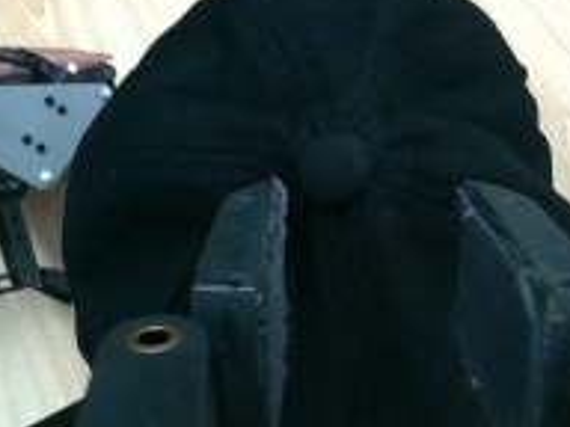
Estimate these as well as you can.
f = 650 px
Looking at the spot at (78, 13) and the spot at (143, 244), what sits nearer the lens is the spot at (143, 244).
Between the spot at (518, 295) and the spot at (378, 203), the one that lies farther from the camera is the spot at (378, 203).
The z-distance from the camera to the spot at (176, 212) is fifteen centimetres.
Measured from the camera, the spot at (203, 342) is seven centimetres away.
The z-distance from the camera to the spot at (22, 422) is thirty-seven centimetres.
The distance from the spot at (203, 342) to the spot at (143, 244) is nine centimetres.
